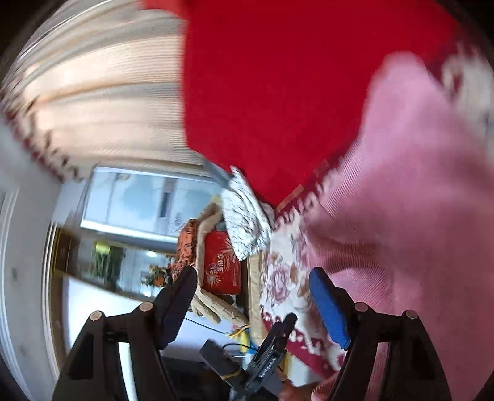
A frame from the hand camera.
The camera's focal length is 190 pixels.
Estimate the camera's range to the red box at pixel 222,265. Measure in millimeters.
Approximately 845 millimeters.

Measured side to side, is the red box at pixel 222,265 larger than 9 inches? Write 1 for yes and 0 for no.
0

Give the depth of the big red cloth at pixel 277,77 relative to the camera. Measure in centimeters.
Roughly 31.6 centimeters from the viewpoint.

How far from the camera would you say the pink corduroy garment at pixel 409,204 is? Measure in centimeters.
16.9 centimeters, roughly.

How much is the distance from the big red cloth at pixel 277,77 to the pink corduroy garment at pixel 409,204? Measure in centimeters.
Just about 34.3 centimeters.

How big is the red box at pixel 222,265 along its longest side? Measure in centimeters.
Around 29.3 centimeters, longest side.

